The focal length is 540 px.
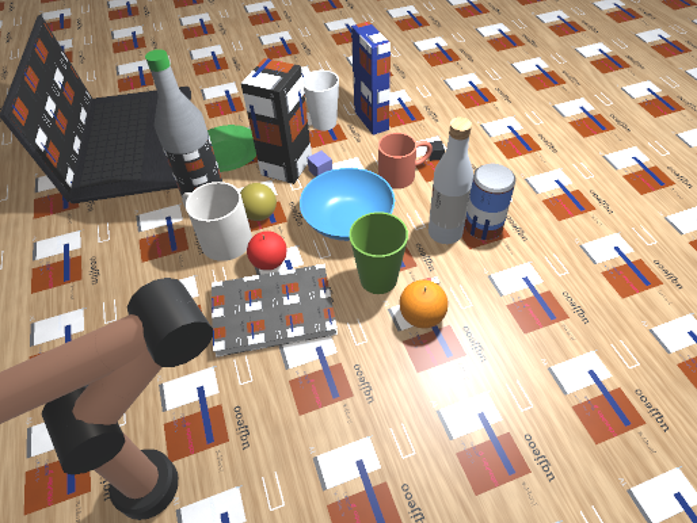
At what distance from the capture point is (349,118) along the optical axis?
3.736 ft

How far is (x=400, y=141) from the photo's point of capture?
3.271ft

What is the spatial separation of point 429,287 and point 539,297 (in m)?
0.192

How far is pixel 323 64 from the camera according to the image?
1.269 metres

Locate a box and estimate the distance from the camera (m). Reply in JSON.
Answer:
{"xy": [370, 76], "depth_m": 0.998}

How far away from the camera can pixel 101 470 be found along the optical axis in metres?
0.577

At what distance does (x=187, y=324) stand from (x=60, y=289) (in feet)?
1.709

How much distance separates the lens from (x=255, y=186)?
929 millimetres

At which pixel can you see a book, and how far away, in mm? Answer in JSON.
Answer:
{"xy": [271, 310], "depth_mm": 831}

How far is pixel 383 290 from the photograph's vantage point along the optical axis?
0.852 m

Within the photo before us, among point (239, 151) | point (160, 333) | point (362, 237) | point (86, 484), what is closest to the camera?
point (160, 333)

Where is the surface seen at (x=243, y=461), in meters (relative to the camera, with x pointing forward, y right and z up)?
(0.714, -0.134, -0.256)

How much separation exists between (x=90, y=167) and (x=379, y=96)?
1.885 feet

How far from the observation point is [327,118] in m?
1.091

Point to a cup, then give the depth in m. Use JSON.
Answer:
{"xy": [322, 100], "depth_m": 1.049}

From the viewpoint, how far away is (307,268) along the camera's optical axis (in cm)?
87.7

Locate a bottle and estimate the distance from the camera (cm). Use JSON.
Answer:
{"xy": [452, 186], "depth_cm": 81.1}

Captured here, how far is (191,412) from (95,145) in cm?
62.7

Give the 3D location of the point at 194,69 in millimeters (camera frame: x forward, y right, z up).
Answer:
(1274, -363, 454)

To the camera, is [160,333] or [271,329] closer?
[160,333]

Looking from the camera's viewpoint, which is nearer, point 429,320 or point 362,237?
point 429,320
